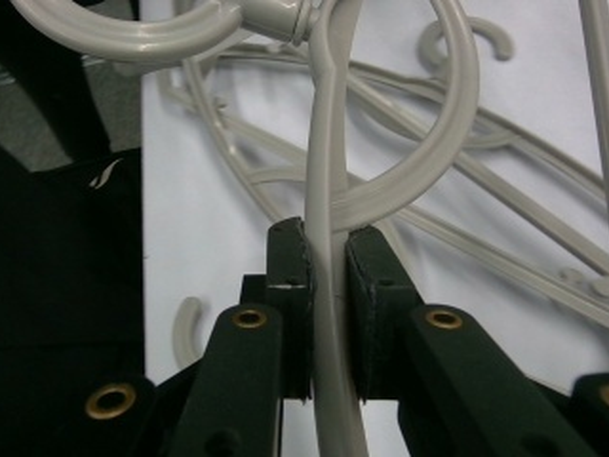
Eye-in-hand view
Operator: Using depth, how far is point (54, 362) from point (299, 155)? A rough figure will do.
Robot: 205 millimetres
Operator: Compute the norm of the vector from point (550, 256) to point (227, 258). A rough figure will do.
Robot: 180 millimetres
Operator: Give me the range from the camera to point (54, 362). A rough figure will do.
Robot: 253 millimetres
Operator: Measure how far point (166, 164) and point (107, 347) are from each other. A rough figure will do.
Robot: 131 millimetres
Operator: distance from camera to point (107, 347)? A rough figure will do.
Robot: 275 millimetres
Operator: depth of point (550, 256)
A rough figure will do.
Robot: 231 millimetres
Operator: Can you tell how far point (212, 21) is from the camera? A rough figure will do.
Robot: 105 millimetres
